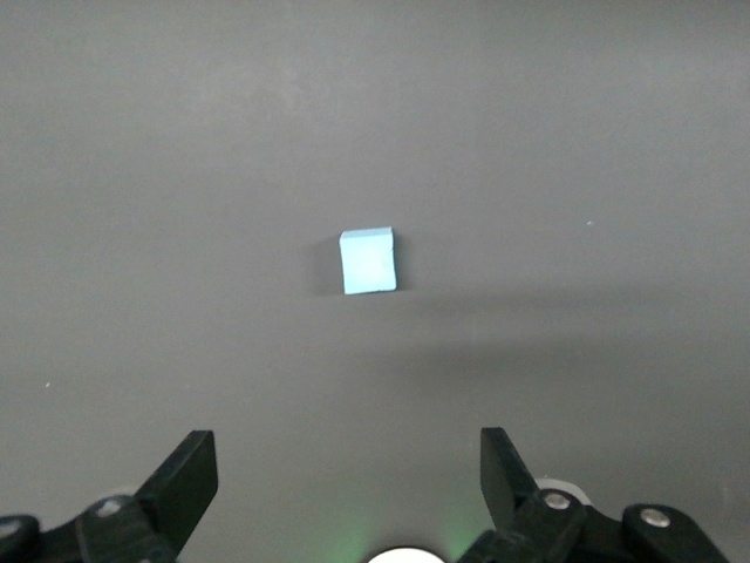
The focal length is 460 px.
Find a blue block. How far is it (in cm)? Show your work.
Position in the image: (366, 246)
Opposite edges: (342, 263), (393, 258)
Span in the image = √((393 - 342)² + (263 - 258)²) = 51 px
Physical span ≈ 5.5 cm
Depth = focal length × physical span / span in the image = 460 × 5.5 / 51 = 49.6 cm
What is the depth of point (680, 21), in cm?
49.3
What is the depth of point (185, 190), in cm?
54.0
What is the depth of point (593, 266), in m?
0.558
